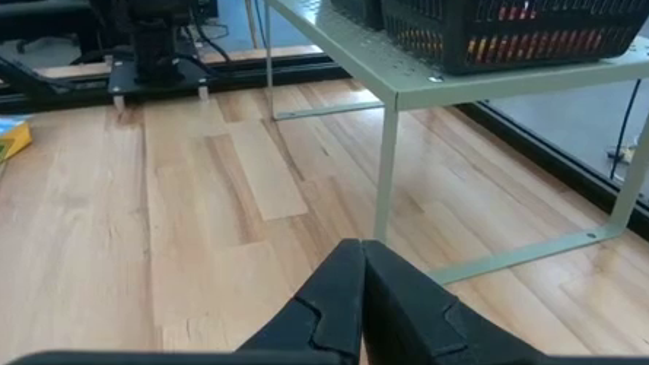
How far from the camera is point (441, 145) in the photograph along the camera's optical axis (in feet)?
1.741

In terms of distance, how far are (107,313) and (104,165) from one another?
0.693 ft

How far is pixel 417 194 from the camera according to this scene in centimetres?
44.3

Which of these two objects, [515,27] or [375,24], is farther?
[375,24]

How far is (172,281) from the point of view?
13.47 inches

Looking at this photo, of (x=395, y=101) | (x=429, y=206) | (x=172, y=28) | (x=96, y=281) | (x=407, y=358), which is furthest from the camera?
(x=172, y=28)

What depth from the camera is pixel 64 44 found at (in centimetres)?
93.8

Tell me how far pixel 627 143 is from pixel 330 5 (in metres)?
2.532

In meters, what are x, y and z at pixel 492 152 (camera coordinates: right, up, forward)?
(0.184, 0.033, 0.519)

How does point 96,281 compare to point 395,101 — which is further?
point 96,281

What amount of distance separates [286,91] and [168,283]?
38.4 centimetres

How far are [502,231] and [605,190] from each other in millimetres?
110

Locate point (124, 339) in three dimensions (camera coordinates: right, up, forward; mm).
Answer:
(-126, -99, 297)

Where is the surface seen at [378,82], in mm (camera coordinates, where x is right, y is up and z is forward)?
(31, 57, 271)

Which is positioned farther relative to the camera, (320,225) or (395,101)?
(320,225)

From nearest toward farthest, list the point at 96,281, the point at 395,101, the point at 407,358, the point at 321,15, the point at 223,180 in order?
1. the point at 407,358
2. the point at 395,101
3. the point at 96,281
4. the point at 321,15
5. the point at 223,180

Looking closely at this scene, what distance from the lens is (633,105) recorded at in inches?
112.27

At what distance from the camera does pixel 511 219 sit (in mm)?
413

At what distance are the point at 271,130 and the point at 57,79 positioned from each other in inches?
11.64

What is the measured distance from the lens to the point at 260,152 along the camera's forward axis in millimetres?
508

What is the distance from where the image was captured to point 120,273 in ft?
1.139

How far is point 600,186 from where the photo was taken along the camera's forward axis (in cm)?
42.7

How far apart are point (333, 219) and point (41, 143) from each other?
347mm
